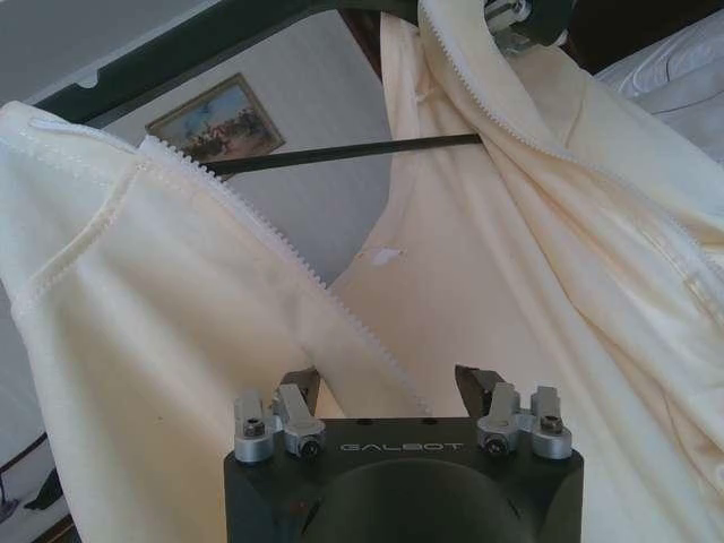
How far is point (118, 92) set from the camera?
8.02 inches

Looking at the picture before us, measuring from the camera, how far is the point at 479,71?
28.3cm

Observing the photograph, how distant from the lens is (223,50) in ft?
0.756

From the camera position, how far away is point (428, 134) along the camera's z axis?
1.041 ft

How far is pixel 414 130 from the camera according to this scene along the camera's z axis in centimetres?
31.4

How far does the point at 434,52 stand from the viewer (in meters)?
0.297

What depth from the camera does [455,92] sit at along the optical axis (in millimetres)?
300
